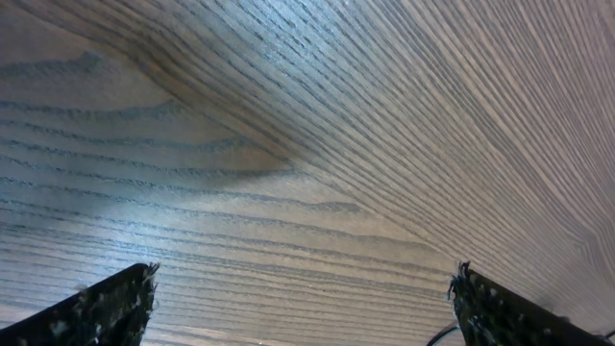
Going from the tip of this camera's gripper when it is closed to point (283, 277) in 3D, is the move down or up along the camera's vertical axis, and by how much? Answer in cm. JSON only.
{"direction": "down", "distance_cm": 3.2}

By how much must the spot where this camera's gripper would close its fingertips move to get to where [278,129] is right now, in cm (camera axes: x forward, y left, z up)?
(5.3, 1.3, 5.5)

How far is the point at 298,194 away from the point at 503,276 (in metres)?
0.256

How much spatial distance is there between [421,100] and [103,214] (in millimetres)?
167

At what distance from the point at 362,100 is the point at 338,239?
89 mm

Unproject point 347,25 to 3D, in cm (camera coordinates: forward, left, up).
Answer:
(13.7, -1.7, 6.5)

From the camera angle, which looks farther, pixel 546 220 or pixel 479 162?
pixel 546 220

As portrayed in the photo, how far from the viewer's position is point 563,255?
33.3 centimetres

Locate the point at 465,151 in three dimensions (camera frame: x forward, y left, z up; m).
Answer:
(0.202, -0.102, 0.015)

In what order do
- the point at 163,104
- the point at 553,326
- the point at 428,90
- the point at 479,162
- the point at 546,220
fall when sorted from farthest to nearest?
1. the point at 546,220
2. the point at 479,162
3. the point at 428,90
4. the point at 163,104
5. the point at 553,326

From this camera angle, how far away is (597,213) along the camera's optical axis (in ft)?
1.035

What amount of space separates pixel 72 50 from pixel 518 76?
0.225 metres

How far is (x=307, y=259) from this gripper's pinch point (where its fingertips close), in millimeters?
103

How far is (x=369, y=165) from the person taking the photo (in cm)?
17.9

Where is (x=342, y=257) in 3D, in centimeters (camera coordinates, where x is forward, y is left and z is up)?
(20.7, -2.3, -5.5)

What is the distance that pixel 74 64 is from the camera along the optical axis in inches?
4.31

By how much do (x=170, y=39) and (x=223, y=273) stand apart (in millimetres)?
124

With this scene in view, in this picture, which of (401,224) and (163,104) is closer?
(163,104)

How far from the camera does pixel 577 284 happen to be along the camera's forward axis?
38.8 centimetres

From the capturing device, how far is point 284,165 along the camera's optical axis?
159mm

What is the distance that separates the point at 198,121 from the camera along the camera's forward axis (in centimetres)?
13.4

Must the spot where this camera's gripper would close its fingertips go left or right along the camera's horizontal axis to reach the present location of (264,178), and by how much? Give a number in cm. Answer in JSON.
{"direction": "left", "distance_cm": 2.1}

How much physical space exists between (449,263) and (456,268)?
14 mm

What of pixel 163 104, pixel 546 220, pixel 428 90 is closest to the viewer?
pixel 163 104

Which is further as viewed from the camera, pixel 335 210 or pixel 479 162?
pixel 479 162

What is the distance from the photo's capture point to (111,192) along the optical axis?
0.135 meters

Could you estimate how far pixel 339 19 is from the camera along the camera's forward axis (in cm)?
13.5
